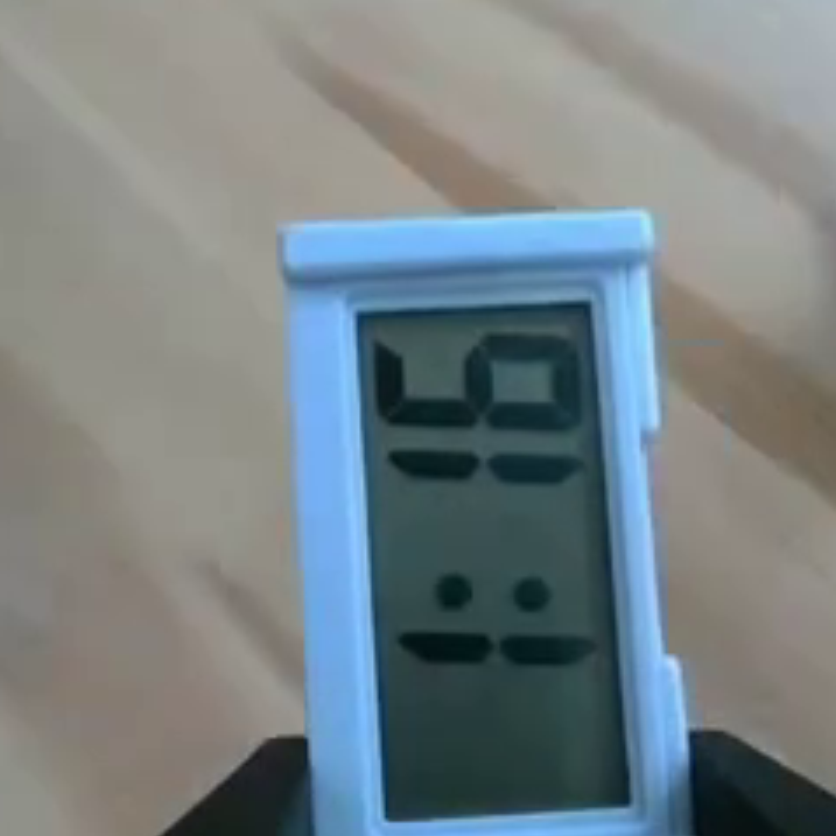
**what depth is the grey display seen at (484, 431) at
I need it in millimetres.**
It's about 100 millimetres away.

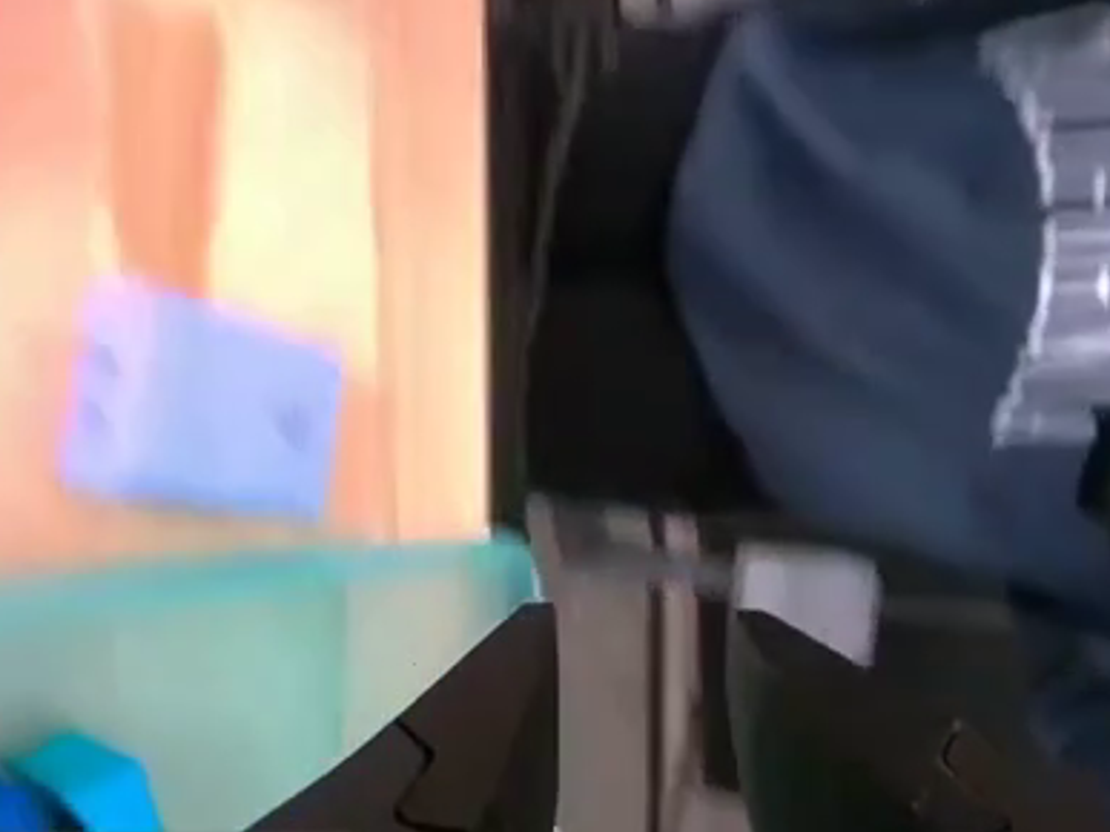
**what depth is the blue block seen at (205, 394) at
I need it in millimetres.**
It's about 215 millimetres away.

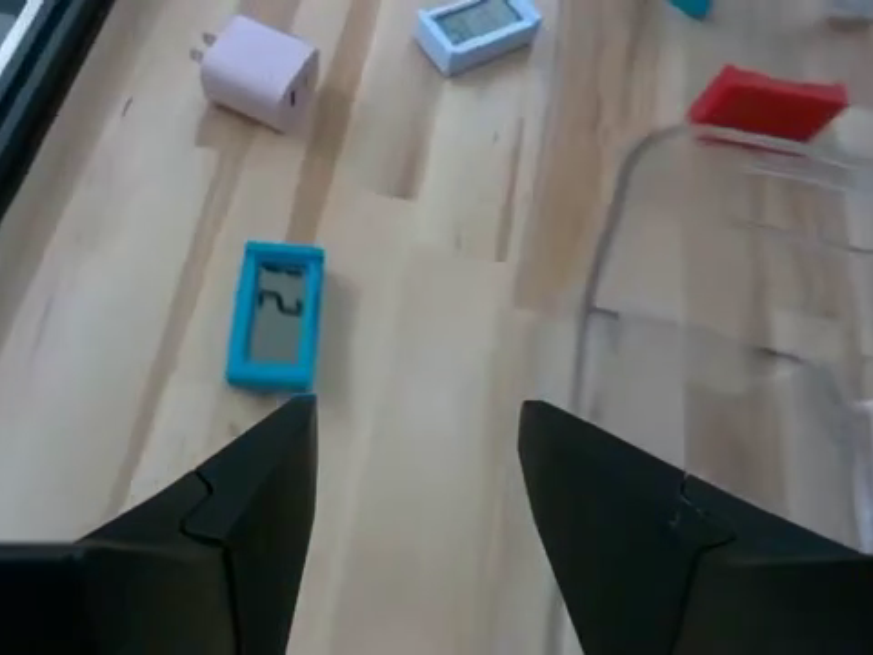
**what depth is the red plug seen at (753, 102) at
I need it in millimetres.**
It's about 307 millimetres away.

